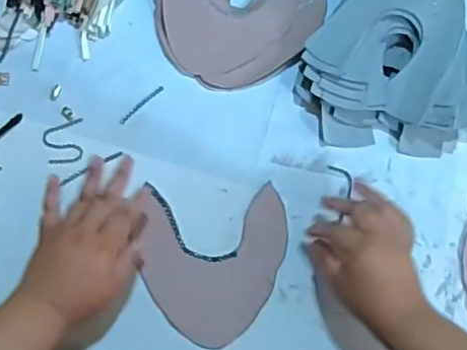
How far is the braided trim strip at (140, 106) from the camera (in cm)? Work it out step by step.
Opposite edges: (119, 123), (163, 86)
Physical size ≈ 6.7 cm
Size in pixels = sqrt((163 - 119)^2 + (123 - 86)^2) = 57 px
Focal length ≈ 580 px
Distance = focal length * physical size / size in pixels = 580 * 6.7 / 57 = 68.2 cm
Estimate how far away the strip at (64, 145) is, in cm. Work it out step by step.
Opposite edges: (70, 119), (70, 163)
Physical size ≈ 5.0 cm
Size in pixels = 163 - 119 = 44 px
Distance = focal length * physical size / size in pixels = 580 * 5.0 / 44 = 65.9 cm
